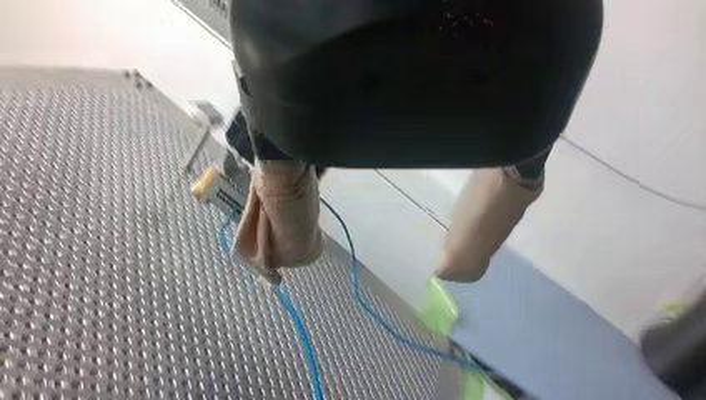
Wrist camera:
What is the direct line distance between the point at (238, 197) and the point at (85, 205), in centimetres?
Approximately 34.6cm

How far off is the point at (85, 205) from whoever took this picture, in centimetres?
Approximately 60.7cm

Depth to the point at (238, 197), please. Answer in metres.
Approximately 0.360m

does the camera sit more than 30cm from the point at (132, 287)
Yes

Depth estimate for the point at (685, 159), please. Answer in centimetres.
Approximately 139.8cm

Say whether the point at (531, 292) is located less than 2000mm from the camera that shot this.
Yes

